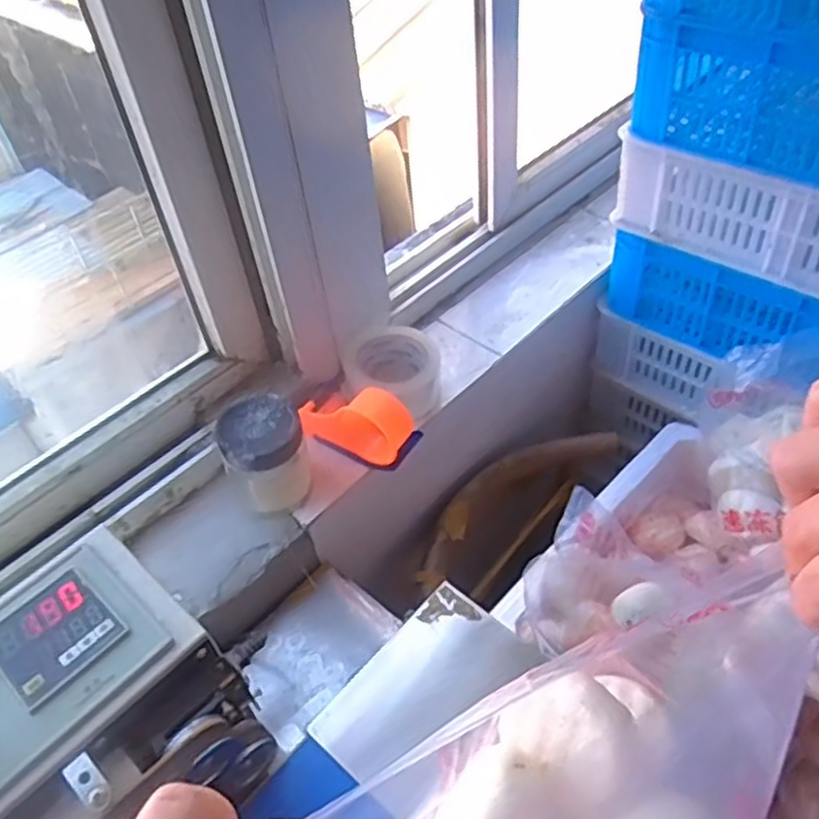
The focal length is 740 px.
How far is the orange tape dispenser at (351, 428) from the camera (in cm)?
80.1
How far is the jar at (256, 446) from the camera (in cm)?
75.7
